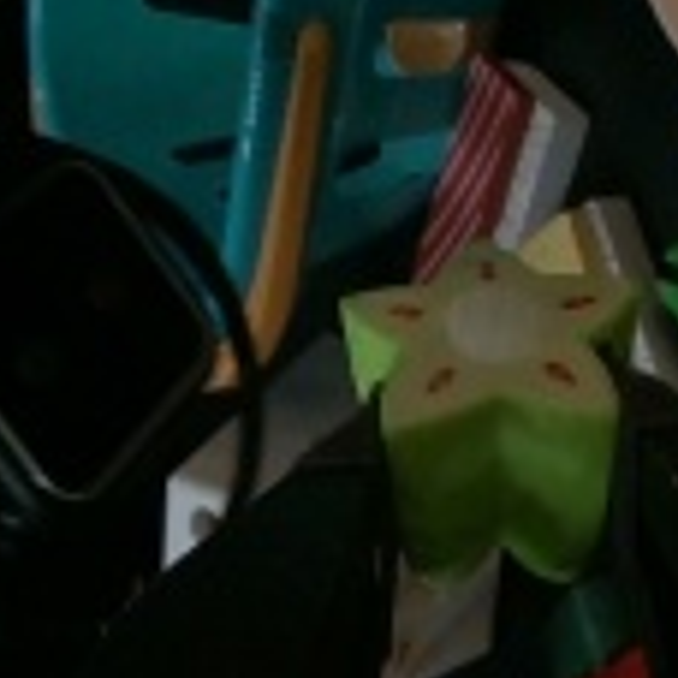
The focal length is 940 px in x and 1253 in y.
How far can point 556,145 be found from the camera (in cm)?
36.6

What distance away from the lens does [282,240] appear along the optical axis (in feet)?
1.027

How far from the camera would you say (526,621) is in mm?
421

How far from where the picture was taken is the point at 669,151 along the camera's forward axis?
344 millimetres

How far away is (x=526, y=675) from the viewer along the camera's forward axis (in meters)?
0.424

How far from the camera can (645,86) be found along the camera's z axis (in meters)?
0.350

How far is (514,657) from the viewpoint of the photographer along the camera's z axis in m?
0.429
